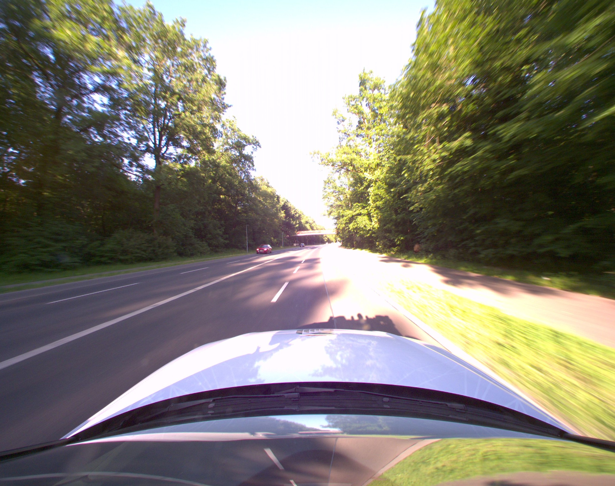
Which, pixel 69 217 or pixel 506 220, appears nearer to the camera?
pixel 506 220

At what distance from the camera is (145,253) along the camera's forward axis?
66.3 feet

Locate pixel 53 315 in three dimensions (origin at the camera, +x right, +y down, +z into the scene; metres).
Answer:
(-5.64, 1.59, 5.03)

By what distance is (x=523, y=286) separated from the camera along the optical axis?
7.06 metres

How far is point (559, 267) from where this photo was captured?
818cm

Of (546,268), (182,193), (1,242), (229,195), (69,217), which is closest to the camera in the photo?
(546,268)

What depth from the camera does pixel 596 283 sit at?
249 inches

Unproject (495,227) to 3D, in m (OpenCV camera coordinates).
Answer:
(7.56, -0.58, 9.48)

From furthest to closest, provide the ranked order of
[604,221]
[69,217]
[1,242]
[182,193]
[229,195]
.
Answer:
[229,195] > [182,193] > [69,217] > [1,242] > [604,221]

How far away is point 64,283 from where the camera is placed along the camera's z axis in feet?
31.0

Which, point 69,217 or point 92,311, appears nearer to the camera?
point 92,311

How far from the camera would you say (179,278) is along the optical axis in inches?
403

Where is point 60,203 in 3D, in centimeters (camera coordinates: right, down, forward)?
(-1776, -266, 1628)

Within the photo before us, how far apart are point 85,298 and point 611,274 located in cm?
1426

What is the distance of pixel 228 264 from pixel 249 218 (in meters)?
27.8

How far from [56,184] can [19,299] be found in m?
14.2

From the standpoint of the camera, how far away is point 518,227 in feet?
29.7

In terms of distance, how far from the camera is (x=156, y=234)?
77.6 feet

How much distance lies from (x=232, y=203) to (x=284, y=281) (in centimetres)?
4571

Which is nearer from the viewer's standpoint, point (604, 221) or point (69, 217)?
point (604, 221)

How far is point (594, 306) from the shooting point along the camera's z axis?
16.0 ft

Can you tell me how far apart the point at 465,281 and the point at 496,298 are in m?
2.58

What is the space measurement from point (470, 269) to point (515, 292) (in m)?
4.65
